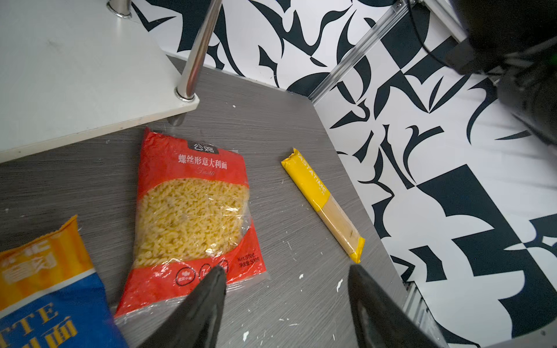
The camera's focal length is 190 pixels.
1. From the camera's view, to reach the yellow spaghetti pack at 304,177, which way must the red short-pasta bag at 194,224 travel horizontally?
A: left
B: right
B
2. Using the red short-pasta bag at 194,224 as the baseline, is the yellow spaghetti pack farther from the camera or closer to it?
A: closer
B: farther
B
